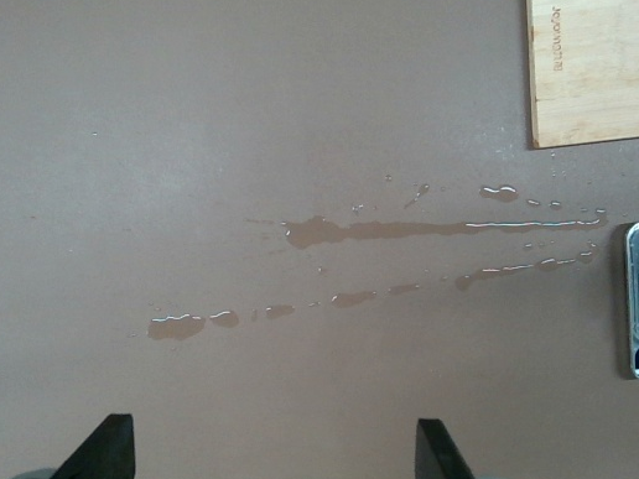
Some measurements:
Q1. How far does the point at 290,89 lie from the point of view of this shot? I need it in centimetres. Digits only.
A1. 58.0

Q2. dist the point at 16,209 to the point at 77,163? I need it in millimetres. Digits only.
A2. 98

